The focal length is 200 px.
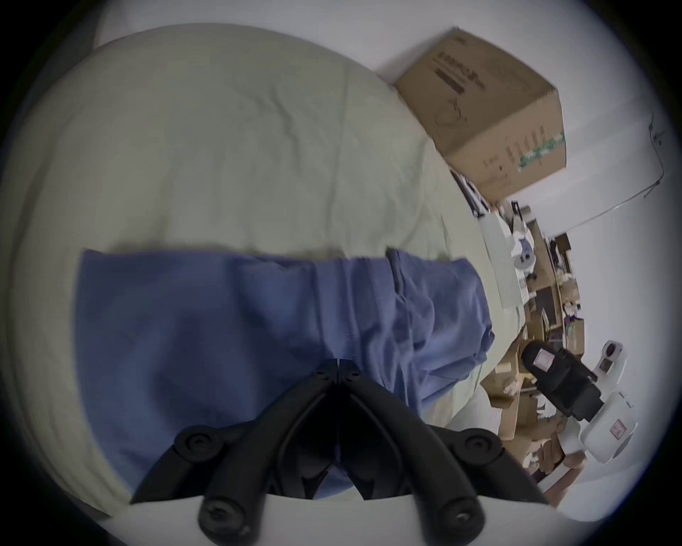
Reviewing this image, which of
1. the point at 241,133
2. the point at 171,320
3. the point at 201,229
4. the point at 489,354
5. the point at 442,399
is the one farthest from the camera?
the point at 489,354

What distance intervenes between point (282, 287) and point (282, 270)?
12 mm

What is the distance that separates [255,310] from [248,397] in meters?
0.056

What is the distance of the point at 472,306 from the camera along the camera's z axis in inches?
8.69

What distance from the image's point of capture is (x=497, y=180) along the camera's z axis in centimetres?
61.2

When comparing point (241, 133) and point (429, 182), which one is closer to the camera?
point (241, 133)

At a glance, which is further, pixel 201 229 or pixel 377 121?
pixel 377 121

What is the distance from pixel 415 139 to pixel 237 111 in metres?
0.439

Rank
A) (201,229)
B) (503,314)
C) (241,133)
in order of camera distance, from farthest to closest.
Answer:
1. (503,314)
2. (241,133)
3. (201,229)

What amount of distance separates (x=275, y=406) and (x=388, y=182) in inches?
11.01

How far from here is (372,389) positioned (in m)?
0.075

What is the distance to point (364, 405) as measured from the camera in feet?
0.219

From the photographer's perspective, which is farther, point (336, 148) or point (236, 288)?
point (336, 148)

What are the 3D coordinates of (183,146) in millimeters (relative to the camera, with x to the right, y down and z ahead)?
(-142, -114, 120)

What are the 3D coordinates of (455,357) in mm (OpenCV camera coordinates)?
(126, 92, 190)

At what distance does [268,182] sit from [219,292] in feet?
0.340

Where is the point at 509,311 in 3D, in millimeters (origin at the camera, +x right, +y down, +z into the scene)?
(518, 117, 476)

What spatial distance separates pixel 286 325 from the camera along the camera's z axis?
12.6cm

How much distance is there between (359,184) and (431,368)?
0.711 feet

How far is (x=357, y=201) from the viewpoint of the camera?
21.1 cm

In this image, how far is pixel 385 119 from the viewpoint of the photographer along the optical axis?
14.36 inches

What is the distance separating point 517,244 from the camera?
43.8 cm

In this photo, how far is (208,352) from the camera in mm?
99
